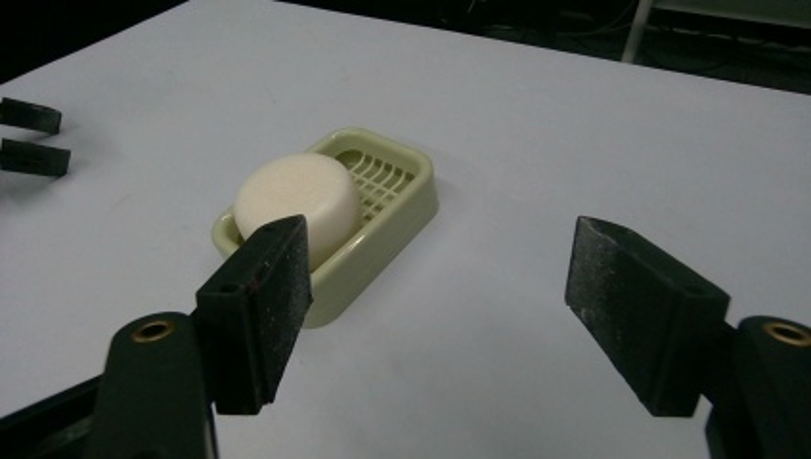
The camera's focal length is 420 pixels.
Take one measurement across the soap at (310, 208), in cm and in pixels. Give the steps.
Real span ≈ 6.5 cm
Opposite edges: (248, 179), (354, 229)
Apparent span = √((354 − 248)² + (229 − 179)²) = 117 px
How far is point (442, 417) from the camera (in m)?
0.183
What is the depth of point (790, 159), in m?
0.263
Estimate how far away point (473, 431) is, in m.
0.178
